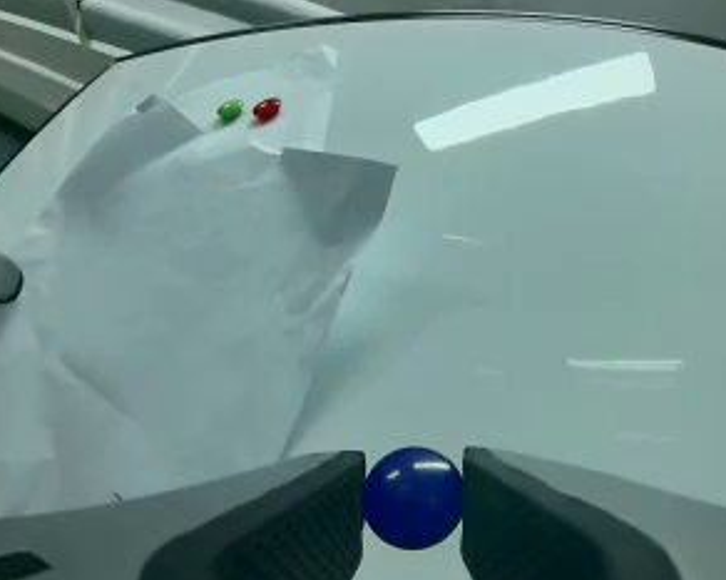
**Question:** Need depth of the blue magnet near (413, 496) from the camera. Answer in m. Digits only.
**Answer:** 0.101

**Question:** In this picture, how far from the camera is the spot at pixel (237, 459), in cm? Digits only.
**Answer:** 17.8

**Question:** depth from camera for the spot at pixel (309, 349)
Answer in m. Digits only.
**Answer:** 0.195

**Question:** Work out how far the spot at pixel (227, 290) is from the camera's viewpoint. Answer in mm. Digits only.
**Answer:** 219

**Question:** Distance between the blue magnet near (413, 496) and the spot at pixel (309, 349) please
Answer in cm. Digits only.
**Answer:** 10.7

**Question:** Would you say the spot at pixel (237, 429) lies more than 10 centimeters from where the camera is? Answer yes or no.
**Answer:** yes

